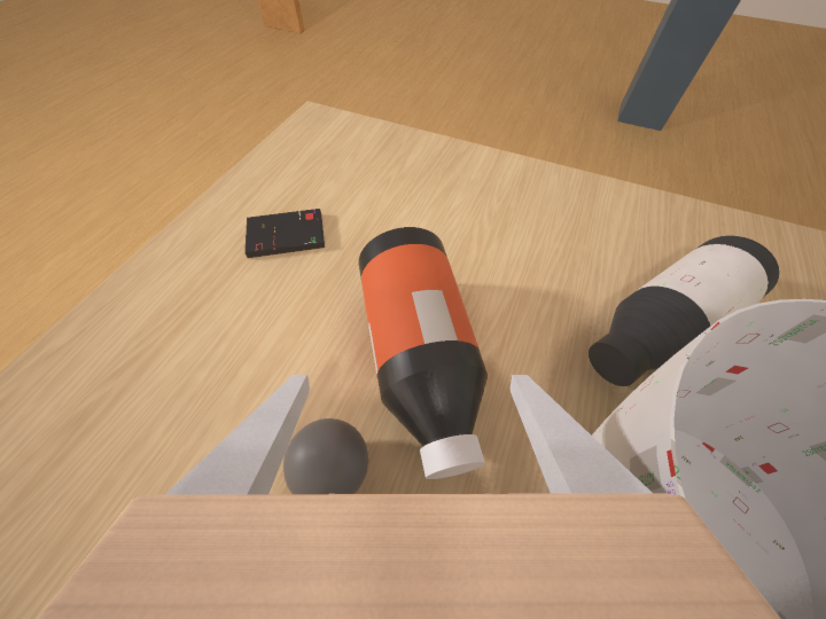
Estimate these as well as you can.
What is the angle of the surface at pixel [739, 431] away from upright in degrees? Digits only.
7

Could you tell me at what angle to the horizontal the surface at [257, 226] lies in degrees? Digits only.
0

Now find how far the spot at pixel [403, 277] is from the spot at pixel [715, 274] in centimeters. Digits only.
19.2

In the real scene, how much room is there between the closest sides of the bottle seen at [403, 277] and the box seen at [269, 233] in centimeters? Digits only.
5.8

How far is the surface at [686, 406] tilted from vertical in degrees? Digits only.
7

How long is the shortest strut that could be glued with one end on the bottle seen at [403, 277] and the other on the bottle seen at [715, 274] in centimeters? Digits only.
7.1

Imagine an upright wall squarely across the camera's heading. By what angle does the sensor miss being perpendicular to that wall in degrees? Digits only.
33

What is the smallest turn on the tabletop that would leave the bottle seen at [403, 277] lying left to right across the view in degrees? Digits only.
78

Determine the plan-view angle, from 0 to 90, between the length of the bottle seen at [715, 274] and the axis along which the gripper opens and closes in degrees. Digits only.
34

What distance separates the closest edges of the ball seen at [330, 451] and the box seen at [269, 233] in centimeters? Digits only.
14.9

